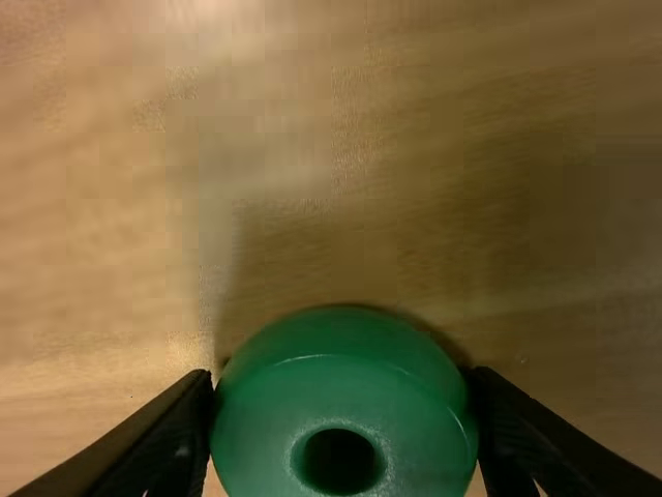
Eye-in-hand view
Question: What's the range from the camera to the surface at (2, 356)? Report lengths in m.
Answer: Approximately 0.103 metres.

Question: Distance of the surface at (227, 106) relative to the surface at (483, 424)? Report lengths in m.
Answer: Estimated: 0.082 metres.

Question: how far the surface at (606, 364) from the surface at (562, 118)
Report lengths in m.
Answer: My estimate is 0.056 metres.

